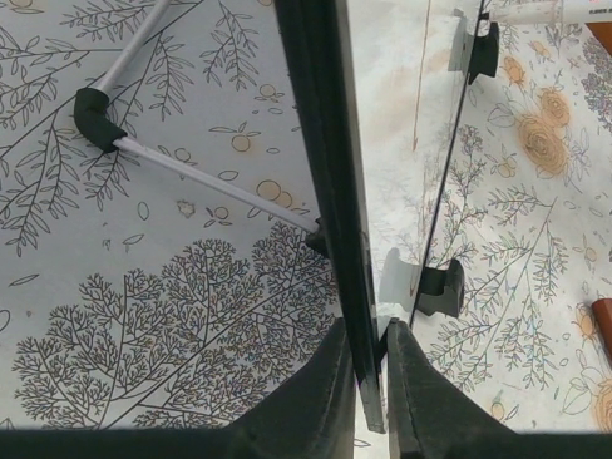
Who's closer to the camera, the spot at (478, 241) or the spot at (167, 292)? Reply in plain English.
When the spot at (478, 241) and the spot at (167, 292) are compared by distance to the camera, the closer is the spot at (167, 292).
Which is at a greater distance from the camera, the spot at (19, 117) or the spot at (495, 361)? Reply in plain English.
Checking the spot at (19, 117) against the spot at (495, 361), the farther from the camera turns out to be the spot at (495, 361).
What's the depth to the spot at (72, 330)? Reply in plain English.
The range from the camera to the spot at (72, 330) is 7.4 inches.
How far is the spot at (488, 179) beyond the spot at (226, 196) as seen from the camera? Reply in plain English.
With the spot at (226, 196) set to zero depth, the spot at (488, 179) sits at 2.7 inches.
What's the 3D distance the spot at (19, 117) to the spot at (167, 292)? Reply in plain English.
The spot at (19, 117) and the spot at (167, 292) sit about 3.2 inches from each other.
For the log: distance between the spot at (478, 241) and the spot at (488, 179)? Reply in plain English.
The distance from the spot at (478, 241) to the spot at (488, 179) is 1.7 inches.
